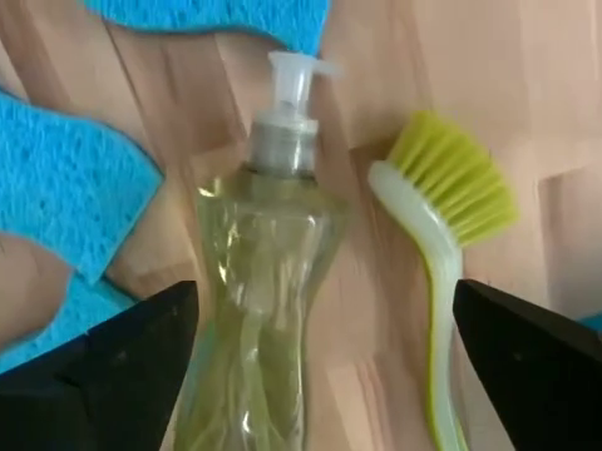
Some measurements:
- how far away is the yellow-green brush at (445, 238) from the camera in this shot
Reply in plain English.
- The yellow-green brush at (445, 238) appears at a camera distance of 18.3cm.
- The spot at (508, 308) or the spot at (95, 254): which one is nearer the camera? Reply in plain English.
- Out of the spot at (508, 308) and the spot at (95, 254), closest to the camera is the spot at (508, 308).
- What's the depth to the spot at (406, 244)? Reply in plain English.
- The spot at (406, 244) is at a depth of 21.6cm.
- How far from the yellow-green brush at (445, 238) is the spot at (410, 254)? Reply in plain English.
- Straight-line distance, the spot at (410, 254) to the yellow-green brush at (445, 238): 3.7cm.
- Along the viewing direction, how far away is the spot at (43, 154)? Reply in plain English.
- Looking through the camera, the spot at (43, 154) is about 17.1cm away.
